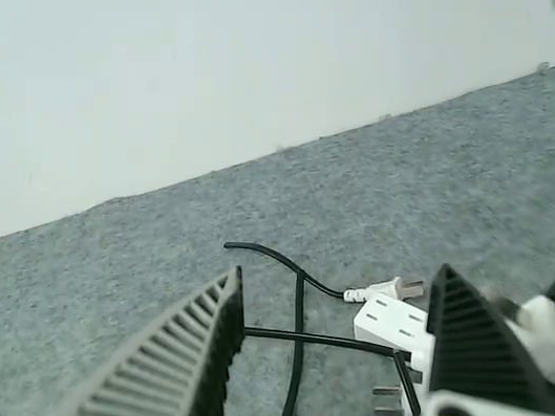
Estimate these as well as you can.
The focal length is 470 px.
Can you tell how far the point at x=41, y=92 is from the camera?
A. 41.7 cm B. 24.4 cm
A. 41.7 cm

Is it the case that the point at x=494, y=87 lies farther from the camera than the socket located at x=389, y=322?
A. Yes B. No
A. Yes

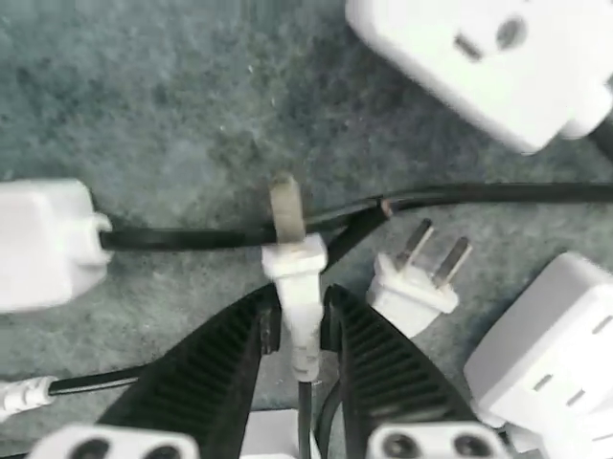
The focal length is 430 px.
Can you tell how far the point at x=213, y=93 is from the camera?
A. 10.1 cm B. 28.3 cm C. 47.3 cm D. 16.9 cm
A. 10.1 cm

Is it the case that the point at x=237, y=182 lies farther from the camera than the point at x=476, y=441?
A. Yes B. No
A. Yes

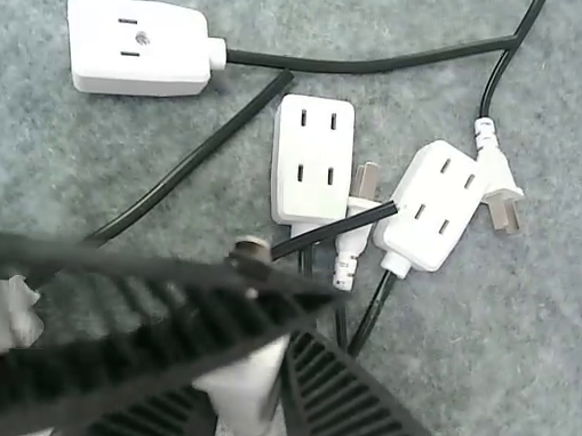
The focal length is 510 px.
Can you tell how far the point at x=253, y=329 is from the camera?
A. 7.5 cm B. 12.1 cm
A. 7.5 cm

Is it the case that the white plug located at x=247, y=417 lies farther from the camera than the point at x=87, y=430?
A. No B. Yes
B. Yes

